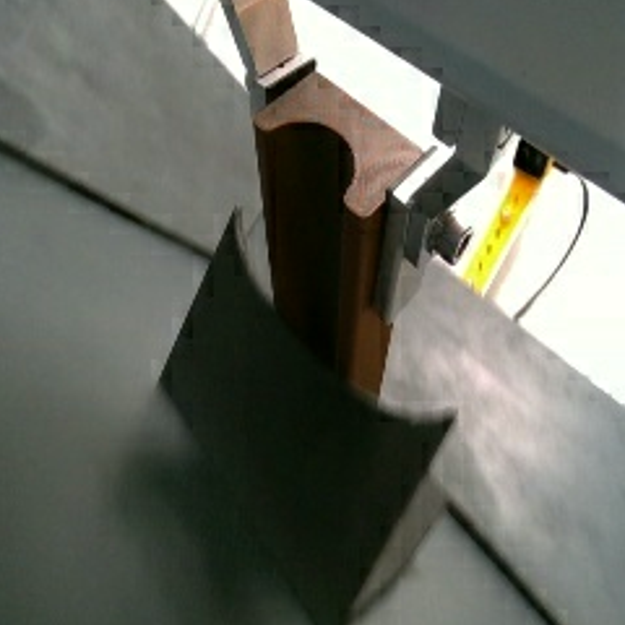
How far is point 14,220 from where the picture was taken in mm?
231

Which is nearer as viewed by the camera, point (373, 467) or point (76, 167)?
point (373, 467)

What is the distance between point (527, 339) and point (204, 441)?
381mm

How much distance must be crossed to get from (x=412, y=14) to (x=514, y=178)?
1.731ft

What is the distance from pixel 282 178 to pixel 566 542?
0.32 m

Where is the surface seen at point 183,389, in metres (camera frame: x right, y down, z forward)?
(-0.061, 0.027, 0.191)

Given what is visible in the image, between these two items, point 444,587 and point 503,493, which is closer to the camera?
point 444,587

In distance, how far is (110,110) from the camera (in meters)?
0.37

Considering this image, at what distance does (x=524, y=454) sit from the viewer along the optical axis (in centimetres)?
35.8

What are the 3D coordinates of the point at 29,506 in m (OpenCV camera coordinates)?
(-0.075, 0.039, 0.107)

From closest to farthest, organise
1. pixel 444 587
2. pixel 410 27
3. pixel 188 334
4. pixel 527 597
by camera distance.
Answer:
pixel 410 27 → pixel 188 334 → pixel 444 587 → pixel 527 597

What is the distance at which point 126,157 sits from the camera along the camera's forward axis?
1.247 feet

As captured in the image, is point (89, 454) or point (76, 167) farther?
point (76, 167)

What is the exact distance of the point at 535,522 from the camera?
1.063 feet

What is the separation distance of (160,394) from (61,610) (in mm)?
102

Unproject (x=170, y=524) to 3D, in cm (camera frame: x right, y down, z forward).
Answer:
(-4.7, 5.3, 13.4)

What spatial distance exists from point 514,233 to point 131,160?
1.505 feet

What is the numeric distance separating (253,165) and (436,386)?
32.7cm

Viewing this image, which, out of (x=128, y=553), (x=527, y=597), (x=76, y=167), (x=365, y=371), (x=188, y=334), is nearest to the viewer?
(x=128, y=553)

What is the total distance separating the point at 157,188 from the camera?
40.8 cm

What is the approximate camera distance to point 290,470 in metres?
0.16

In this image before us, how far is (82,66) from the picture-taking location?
1.155ft

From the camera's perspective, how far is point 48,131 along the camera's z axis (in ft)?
1.05
